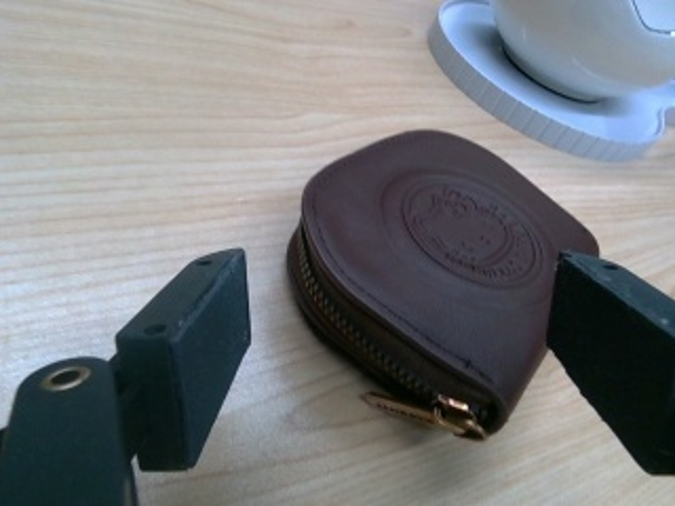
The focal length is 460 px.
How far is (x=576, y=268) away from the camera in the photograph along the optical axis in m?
0.088

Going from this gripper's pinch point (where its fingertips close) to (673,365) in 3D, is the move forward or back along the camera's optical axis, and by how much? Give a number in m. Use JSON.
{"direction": "back", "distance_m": 0.049}

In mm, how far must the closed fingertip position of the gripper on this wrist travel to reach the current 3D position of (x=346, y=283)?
13

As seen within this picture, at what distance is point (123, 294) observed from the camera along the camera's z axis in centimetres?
13.2

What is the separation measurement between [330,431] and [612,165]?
0.242 metres

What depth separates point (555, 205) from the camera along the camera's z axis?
0.171 metres

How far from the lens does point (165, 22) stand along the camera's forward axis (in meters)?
0.225

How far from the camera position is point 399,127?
0.742ft

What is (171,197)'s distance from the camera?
0.159m

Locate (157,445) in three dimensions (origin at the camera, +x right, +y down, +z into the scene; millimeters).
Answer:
(-27, 29, 70)

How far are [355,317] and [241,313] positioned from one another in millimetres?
33

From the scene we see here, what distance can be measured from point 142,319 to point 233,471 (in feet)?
0.193

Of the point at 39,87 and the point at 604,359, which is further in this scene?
the point at 39,87

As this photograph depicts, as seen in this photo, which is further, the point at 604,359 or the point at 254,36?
the point at 254,36

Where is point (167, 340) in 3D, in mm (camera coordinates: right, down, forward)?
(-24, 12, 66)

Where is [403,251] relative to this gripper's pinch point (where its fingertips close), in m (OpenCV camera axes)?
(0.005, -0.008, 0.017)

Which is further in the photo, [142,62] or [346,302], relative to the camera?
[142,62]

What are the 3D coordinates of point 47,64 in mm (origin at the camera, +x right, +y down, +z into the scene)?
(-113, -74, 183)

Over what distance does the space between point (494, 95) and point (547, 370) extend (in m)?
0.165

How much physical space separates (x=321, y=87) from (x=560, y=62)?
0.137 metres

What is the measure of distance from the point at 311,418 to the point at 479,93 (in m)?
0.215

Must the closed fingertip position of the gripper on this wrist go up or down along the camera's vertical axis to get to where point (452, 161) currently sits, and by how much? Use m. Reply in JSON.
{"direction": "up", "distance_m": 0.041}

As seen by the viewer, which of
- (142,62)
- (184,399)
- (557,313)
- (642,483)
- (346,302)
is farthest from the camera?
(142,62)

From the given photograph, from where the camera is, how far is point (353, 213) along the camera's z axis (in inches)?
5.24

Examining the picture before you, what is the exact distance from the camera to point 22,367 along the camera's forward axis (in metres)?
0.113

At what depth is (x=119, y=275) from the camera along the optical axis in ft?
0.445

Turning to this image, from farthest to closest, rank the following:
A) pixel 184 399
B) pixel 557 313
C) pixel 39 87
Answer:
pixel 39 87
pixel 557 313
pixel 184 399
